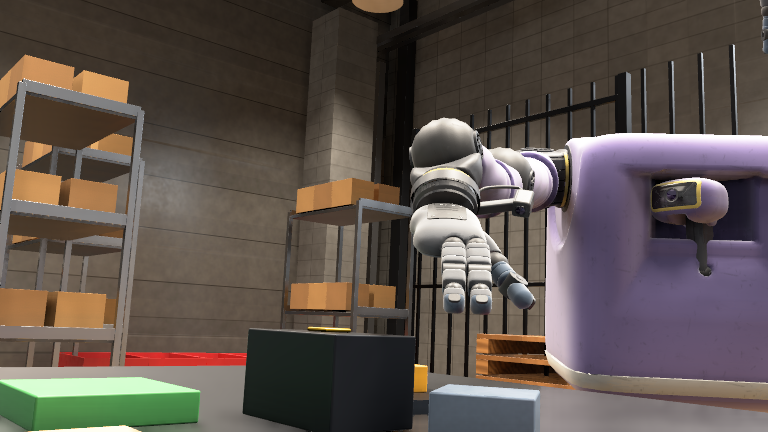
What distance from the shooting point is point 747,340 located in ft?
3.465

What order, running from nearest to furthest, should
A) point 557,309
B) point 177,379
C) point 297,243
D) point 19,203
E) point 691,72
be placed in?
point 177,379 → point 557,309 → point 19,203 → point 691,72 → point 297,243

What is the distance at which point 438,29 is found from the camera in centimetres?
787.9

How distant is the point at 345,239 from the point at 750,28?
14.691ft

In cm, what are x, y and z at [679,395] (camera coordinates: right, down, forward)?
(46.4, 28.2, 106.9)

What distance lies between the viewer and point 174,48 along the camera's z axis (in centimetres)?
732.4

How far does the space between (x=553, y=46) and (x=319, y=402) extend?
23.733 ft

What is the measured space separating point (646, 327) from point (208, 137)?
22.689 ft

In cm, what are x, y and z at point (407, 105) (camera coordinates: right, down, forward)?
(30.3, -142.5, 878.3)

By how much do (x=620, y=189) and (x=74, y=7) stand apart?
6.842 meters

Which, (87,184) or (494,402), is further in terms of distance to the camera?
(87,184)

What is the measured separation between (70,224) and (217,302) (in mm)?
3878

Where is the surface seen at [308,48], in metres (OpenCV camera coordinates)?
(-0.942, -2.090, 8.498)

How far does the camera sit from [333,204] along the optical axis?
214.74 inches

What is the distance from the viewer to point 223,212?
7530 mm

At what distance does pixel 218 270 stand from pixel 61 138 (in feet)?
10.974

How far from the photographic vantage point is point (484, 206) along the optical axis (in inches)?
25.71

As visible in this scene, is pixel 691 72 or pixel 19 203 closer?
pixel 19 203

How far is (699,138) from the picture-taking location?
1105 millimetres

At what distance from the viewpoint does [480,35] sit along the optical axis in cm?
810.9

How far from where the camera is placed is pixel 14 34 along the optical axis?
20.661ft

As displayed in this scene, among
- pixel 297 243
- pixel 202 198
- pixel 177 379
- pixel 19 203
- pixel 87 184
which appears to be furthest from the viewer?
pixel 297 243
